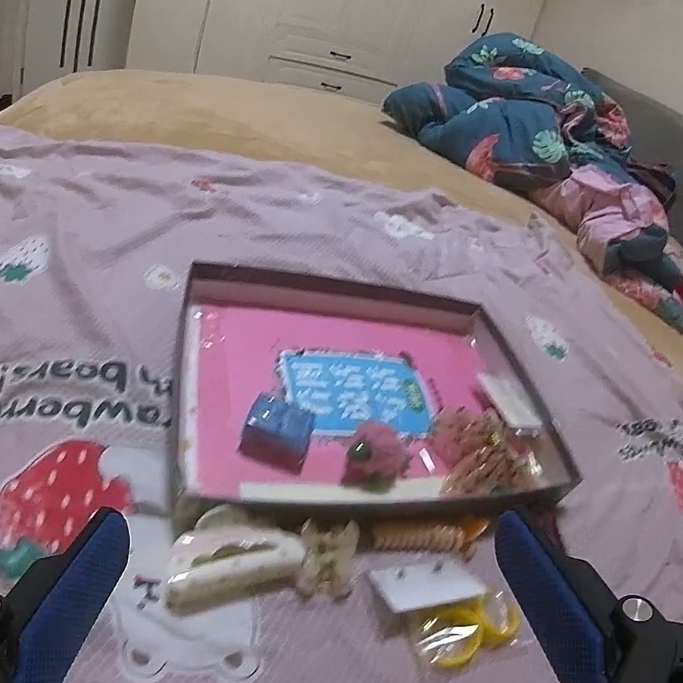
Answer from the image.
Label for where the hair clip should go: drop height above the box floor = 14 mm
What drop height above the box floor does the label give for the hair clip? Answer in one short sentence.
The label gives a drop height of 14 mm above the box floor.
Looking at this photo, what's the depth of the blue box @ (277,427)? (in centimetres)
around 29.1cm
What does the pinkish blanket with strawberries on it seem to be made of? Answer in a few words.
Soft fabric
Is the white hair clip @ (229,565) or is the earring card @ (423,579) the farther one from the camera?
the earring card
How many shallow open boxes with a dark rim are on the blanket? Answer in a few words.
Just one
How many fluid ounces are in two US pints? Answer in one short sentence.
Two US pints are 32 US fluid ounces.
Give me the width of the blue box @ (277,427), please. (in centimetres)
around 4.4cm
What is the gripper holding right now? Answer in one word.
Nothing
